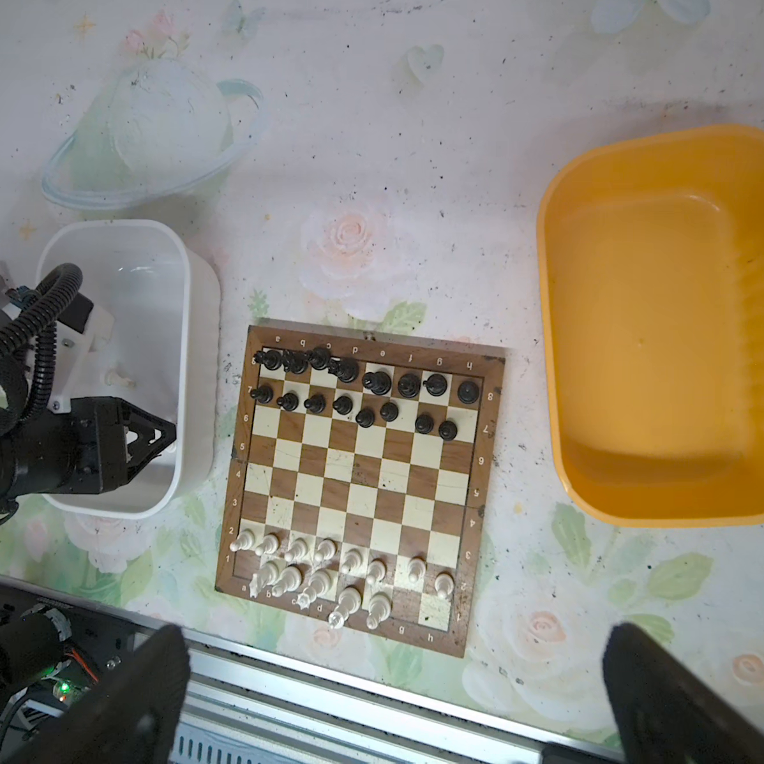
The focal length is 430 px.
Which way must the yellow plastic tray @ x=674, y=239 move to reach the board @ x=385, y=488, left or right? -> left
Determine whether the yellow plastic tray @ x=674, y=239 is down or up from the board @ x=385, y=488 in the image. -> up
